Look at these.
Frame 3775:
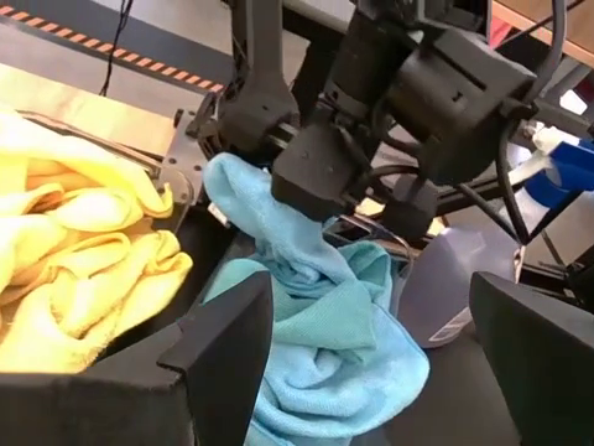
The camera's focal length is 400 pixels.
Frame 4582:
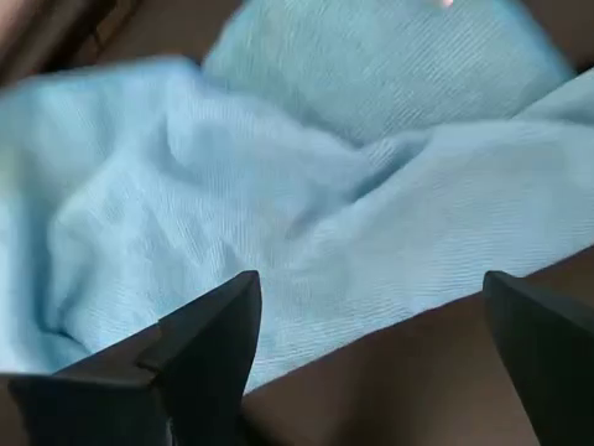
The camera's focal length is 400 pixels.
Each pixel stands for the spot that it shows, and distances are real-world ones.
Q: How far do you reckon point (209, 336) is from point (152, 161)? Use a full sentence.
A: A string stretched from point (209, 336) to point (152, 161) would measure 143 mm.
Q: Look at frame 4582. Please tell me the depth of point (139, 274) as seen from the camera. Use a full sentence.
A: Relative to the camera, point (139, 274) sits at a depth of 213 mm.
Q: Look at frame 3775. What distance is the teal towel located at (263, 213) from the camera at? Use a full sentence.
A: The z-distance from the camera to the teal towel located at (263, 213) is 288 mm.
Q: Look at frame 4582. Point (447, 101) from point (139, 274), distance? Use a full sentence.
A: Taking depth into account, point (447, 101) and point (139, 274) are 170 mm apart.
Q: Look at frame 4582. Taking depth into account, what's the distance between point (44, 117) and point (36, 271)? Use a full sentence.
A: Going straight from point (44, 117) to point (36, 271) covers 87 mm.
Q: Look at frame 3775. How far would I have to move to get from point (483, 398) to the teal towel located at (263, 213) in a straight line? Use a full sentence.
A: Measured in 3D, the distance from point (483, 398) to the teal towel located at (263, 213) is 361 mm.
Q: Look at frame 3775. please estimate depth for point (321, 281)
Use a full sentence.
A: The image puts point (321, 281) at a depth of 296 mm.
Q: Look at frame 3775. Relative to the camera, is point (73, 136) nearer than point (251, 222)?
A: no
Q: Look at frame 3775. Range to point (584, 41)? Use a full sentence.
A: The camera is separated from point (584, 41) by 1913 mm.
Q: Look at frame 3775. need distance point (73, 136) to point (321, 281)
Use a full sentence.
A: The direct distance between point (73, 136) and point (321, 281) works out to 368 mm.
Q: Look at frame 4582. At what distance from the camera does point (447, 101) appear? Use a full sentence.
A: The distance from the camera to point (447, 101) comes out to 161 mm.
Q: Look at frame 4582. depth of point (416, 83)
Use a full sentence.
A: The range from the camera to point (416, 83) is 164 mm.
